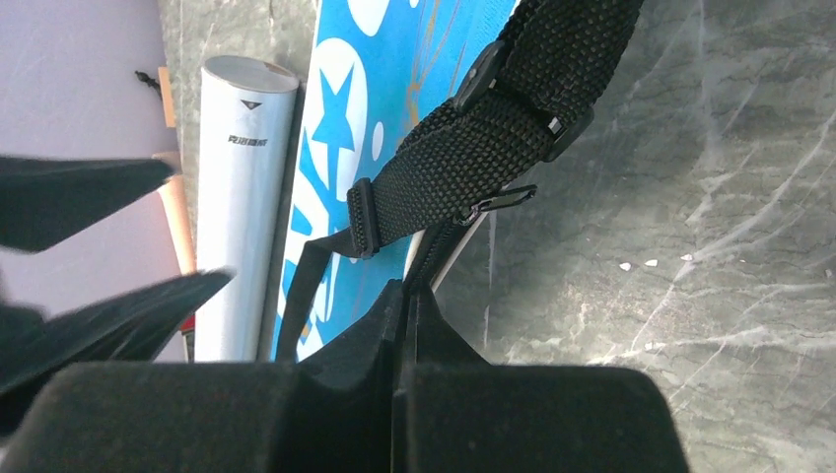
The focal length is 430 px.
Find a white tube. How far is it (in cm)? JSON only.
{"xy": [247, 91], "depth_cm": 28.8}
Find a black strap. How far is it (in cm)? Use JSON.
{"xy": [509, 122], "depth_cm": 9.7}
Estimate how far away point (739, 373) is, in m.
0.160
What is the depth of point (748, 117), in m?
0.143
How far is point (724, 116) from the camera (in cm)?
14.8
